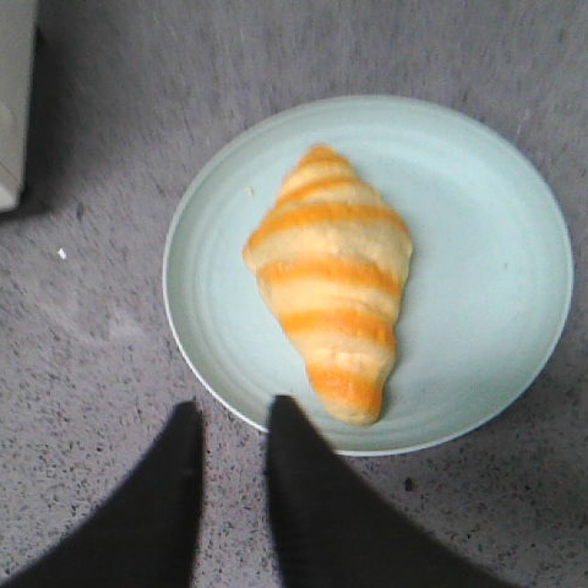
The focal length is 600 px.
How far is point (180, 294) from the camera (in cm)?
32.4
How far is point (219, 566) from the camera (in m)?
0.28
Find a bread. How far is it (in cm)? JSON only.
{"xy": [328, 251], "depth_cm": 28.2}
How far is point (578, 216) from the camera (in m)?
0.32
